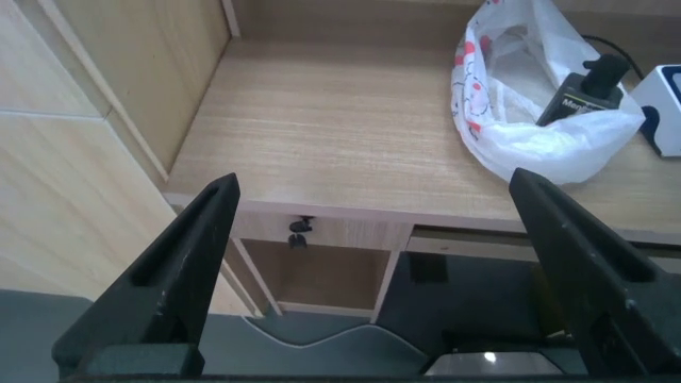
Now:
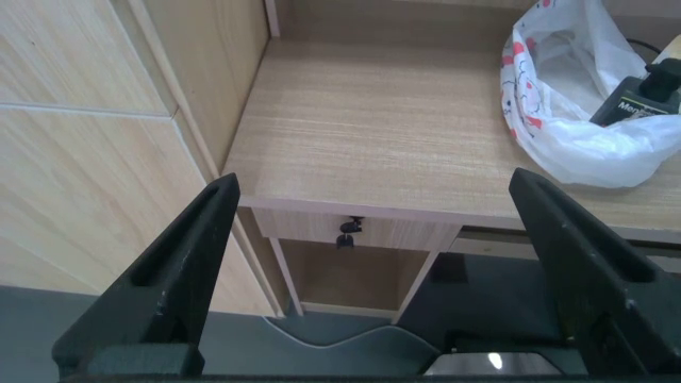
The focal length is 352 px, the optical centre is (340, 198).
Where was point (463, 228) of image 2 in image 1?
[415, 227]
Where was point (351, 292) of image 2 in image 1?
[328, 291]
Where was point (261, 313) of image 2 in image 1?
[238, 313]
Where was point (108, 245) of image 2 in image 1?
[72, 246]
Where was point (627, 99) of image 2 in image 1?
[570, 96]
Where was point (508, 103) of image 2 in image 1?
[455, 105]
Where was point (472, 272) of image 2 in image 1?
[453, 272]
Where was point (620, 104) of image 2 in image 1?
[564, 101]
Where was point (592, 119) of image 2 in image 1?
[542, 115]
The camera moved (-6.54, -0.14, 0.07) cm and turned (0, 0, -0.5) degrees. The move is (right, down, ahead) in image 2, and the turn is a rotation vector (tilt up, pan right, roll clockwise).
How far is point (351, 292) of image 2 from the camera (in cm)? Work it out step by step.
In image 1: (328, 291)
Lens distortion: small
Corrected for the turn = (328, 291) rotated by (0, 0, 0.5) degrees = (327, 291)
Shift in x = 327 - 351 = -24 px
Pixels from centre = 327 - 340 = -13 px
Depth = (focal length * move right - pixels from centre * move ahead) / shift = (352 * (-6.54) - (-13) * 0.07) / (-24) = (-2302.08 - (-0.91)) / (-24) = -2301.17 / (-24) = 95.9 cm
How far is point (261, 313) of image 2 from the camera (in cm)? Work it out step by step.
In image 1: (238, 313)
Lens distortion: small
Corrected for the turn = (238, 313) rotated by (0, 0, 0.5) degrees = (237, 312)
Shift in x = 237 - 261 = -24 px
Pixels from centre = 237 - 340 = -103 px
Depth = (focal length * move right - pixels from centre * move ahead) / shift = (352 * (-6.54) - (-103) * 0.07) / (-24) = (-2302.08 - (-7.21)) / (-24) = -2294.87 / (-24) = 95.6 cm
